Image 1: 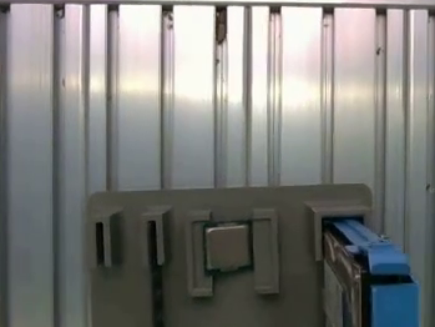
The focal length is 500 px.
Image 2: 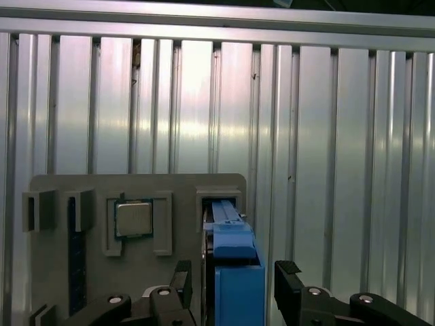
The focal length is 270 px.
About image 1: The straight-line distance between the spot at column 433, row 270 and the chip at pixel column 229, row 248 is 15.5 centimetres.
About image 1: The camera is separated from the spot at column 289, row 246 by 35.7 centimetres.
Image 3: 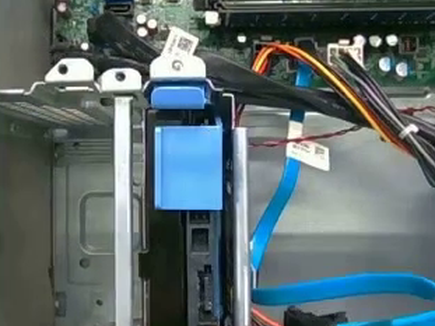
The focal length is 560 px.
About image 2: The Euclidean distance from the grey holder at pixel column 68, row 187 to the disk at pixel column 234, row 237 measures 20.6 centimetres.
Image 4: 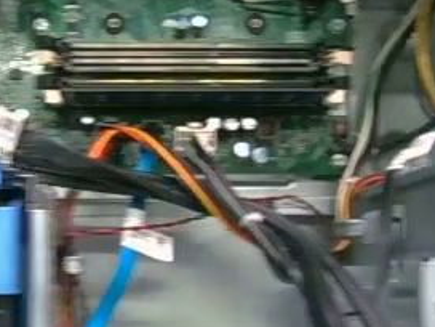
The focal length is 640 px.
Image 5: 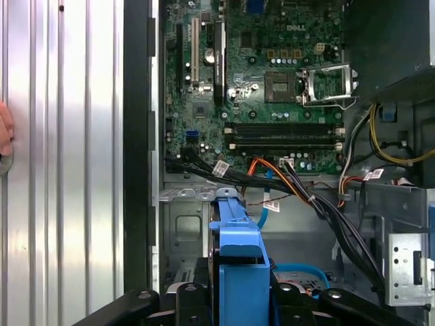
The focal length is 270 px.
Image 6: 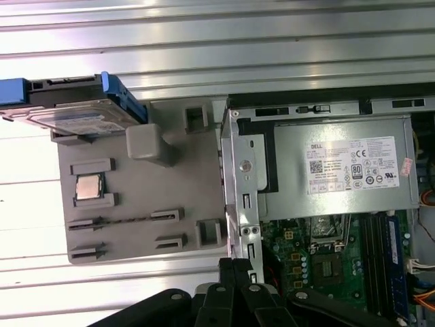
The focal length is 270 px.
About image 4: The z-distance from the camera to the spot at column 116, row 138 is 30.5 centimetres.
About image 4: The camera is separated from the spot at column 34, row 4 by 34.0 centimetres.
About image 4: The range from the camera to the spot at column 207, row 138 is 31.8 centimetres.
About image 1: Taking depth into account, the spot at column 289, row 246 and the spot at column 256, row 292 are 4.1 centimetres apart.
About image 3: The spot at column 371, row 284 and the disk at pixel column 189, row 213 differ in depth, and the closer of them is the disk at pixel column 189, row 213.
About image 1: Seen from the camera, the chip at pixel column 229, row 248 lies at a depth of 35.4 centimetres.
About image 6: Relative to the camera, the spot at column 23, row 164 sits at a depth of 37.3 centimetres.
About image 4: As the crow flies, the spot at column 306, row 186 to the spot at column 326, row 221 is 2.2 centimetres.
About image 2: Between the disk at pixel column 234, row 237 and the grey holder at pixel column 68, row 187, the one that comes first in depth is the disk.
